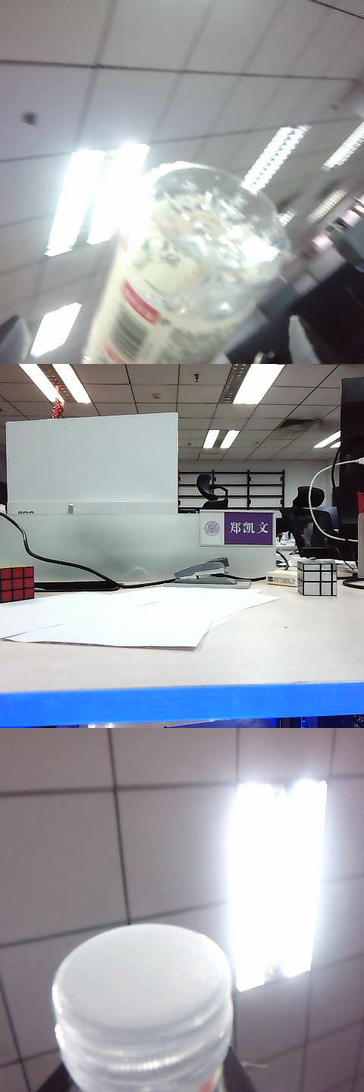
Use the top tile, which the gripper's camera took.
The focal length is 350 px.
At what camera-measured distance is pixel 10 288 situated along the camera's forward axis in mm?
2792

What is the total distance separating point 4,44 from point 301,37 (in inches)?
77.26

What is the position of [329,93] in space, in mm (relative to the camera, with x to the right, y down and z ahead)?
(1443, -868, 3382)

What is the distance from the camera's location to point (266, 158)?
3697 millimetres

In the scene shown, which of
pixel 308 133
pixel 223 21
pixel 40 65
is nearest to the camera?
pixel 40 65

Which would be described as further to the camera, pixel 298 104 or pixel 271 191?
pixel 271 191

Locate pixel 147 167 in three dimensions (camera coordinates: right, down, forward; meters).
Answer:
(-0.264, -0.109, 2.606)

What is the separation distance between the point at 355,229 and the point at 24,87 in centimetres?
508.3

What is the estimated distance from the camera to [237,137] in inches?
120.27

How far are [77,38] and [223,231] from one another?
1616 millimetres

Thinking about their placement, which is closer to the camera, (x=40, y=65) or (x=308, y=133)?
(x=40, y=65)

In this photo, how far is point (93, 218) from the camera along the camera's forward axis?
8.923ft

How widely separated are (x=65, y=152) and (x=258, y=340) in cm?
143.4

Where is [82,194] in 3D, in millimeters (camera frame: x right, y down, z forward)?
(-687, 85, 2416)

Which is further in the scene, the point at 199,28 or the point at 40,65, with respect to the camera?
the point at 199,28

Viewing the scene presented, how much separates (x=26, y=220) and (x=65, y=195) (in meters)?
0.289

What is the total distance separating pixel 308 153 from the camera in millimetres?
4274

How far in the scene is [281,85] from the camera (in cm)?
281.3

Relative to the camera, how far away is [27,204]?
7.062 ft

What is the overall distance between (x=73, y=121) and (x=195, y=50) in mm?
796

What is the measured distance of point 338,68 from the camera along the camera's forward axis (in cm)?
308.3

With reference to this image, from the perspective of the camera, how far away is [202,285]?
0.128 m

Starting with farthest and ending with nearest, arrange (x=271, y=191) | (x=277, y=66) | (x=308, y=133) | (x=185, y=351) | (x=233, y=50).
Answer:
(x=271, y=191), (x=308, y=133), (x=277, y=66), (x=233, y=50), (x=185, y=351)
